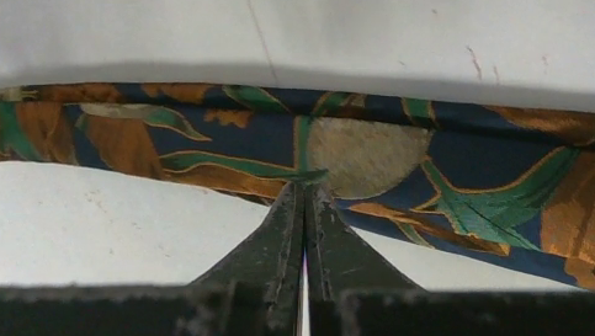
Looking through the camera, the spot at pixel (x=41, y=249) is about 31.7cm away.
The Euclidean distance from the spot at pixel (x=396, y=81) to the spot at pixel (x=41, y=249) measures 25.1cm.
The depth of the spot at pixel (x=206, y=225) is 23.2cm.
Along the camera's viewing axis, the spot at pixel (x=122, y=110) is 20.7cm out.
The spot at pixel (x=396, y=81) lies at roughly 15.9cm from the camera.
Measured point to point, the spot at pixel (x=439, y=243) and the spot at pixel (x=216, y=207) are 9.5cm apart.
